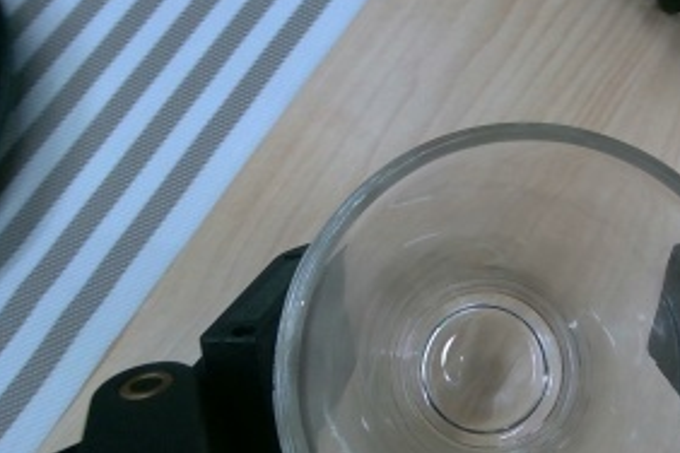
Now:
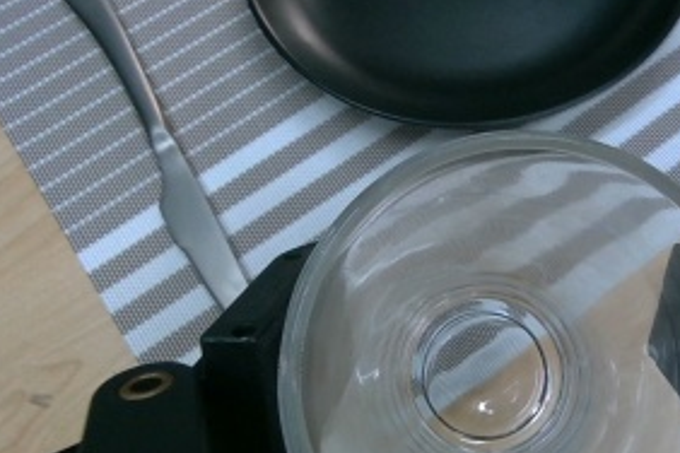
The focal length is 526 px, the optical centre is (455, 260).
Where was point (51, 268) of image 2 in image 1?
out of view
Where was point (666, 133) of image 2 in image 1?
[65, 260]
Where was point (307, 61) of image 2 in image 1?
out of view
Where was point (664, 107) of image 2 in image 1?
[57, 232]
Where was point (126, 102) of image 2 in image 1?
out of view
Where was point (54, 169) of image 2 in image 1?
out of view
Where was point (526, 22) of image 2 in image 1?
out of view
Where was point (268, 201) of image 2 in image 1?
out of view
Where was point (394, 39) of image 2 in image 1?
out of view
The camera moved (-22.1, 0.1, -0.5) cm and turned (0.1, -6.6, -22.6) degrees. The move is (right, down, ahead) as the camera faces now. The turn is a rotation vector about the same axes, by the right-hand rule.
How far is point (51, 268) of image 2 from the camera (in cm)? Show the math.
In image 1: out of view, so can't triangulate
Depth by eye ≈ 23.0 cm
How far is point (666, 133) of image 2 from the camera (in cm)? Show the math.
In image 1: (65, 260)
Lens distortion: small
With the camera's turn undone = (65, 260) rotated by (-0.1, 6.6, 22.6) degrees = (177, 133)
Parallax in x = 177 - 666 = -489 px
Pixels from centre = 177 - 455 = -278 px
Depth = (focal length * move right - pixels from centre * move ahead) / parallax = (526 * (-22.1) - (-278) * (-0.5)) / (-489) = (-11624.6 - 139) / (-489) = -11763.6 / (-489) = 24.1 cm
